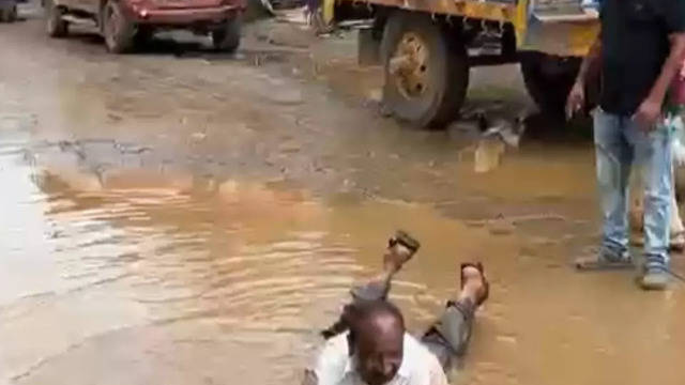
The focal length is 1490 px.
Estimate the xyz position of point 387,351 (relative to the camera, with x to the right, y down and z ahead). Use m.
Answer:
(0.14, 0.48, 4.45)

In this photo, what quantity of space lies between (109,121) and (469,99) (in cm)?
332

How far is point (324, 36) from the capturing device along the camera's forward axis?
19.8 meters

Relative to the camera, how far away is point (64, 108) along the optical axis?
1328 cm

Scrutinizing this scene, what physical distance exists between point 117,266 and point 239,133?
4.46m

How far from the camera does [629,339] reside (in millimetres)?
6158

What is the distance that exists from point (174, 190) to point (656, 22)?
3.64 metres

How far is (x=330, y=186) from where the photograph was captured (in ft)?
31.0

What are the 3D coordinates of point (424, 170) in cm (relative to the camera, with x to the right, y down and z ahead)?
(55, -15, 1010)

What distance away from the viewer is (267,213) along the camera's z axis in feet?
28.3

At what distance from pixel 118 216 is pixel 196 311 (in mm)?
2158

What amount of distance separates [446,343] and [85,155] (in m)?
5.46

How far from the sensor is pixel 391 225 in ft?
27.3

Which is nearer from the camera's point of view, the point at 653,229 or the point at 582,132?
the point at 653,229

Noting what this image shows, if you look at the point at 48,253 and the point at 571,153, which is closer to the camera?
the point at 48,253

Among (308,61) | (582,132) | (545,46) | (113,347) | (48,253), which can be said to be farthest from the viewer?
(308,61)

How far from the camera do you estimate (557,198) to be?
915 centimetres

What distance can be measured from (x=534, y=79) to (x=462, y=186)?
2847mm

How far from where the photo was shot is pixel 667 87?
22.0 ft

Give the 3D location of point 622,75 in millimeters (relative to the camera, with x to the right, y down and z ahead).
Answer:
(1283, -537, 6895)

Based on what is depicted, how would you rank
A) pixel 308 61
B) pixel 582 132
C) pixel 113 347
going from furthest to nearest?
1. pixel 308 61
2. pixel 582 132
3. pixel 113 347

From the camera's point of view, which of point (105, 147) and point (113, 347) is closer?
point (113, 347)

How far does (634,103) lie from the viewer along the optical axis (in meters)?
6.88
